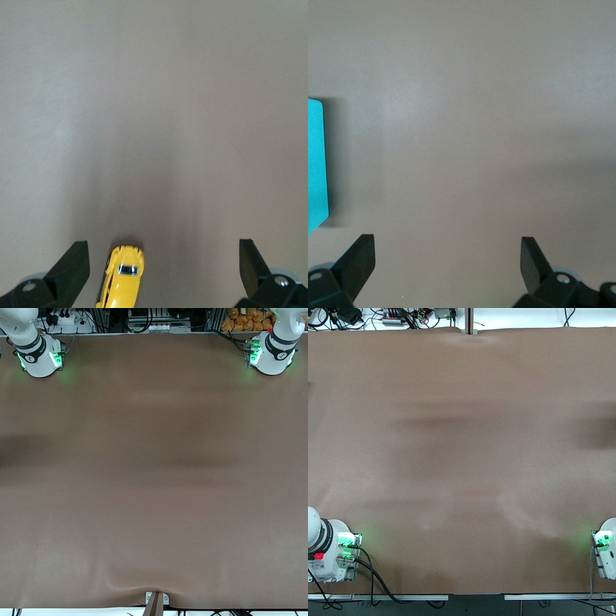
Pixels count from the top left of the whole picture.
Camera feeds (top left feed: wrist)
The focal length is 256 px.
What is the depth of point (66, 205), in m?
0.325
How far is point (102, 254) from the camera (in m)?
0.339
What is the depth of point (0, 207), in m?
0.301
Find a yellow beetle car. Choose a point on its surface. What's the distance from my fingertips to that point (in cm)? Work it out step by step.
Where the fingertips would meet: at (165, 243), depth ≈ 16.4 cm
Yellow beetle car: at (122, 280), depth ≈ 31.1 cm
Ahead = object depth - fingertip depth = 31.1 - 16.4 = 14.7 cm
Right of the fingertips ≈ -6.3 cm
Down from the fingertips ≈ 10.0 cm
Distance = √(ahead² + right² + down²) = √(14.7² + (-6.3)² + 10.0²) = 18.9 cm
